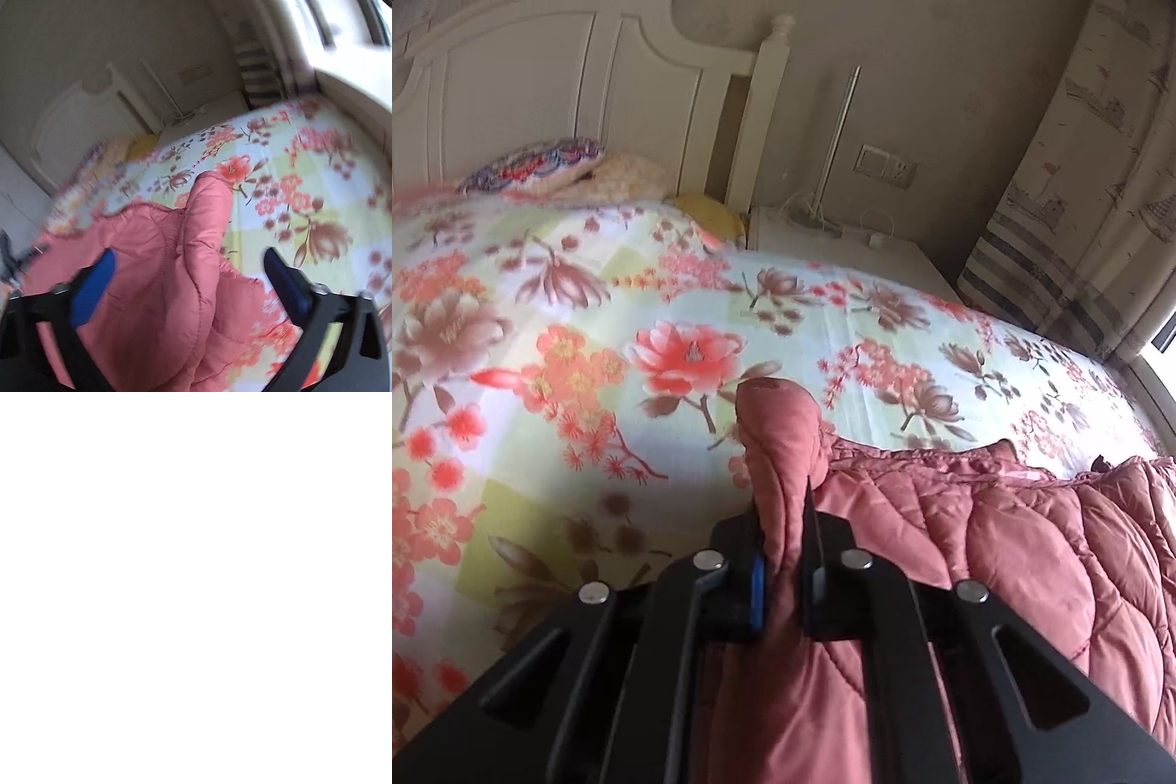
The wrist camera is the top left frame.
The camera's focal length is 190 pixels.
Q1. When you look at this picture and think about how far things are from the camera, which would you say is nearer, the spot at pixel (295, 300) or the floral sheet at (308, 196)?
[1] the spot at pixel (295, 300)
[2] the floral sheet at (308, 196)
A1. 1

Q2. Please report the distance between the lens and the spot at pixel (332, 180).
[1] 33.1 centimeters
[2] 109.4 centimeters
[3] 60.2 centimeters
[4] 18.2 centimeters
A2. 4

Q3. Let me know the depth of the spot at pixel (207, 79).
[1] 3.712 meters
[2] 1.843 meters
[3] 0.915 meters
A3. 3

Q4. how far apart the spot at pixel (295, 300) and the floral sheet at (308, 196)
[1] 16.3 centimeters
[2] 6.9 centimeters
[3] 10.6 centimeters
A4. 1

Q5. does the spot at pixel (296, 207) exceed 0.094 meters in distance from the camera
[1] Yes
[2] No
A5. 1

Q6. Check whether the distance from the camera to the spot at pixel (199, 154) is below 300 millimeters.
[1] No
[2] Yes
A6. 1

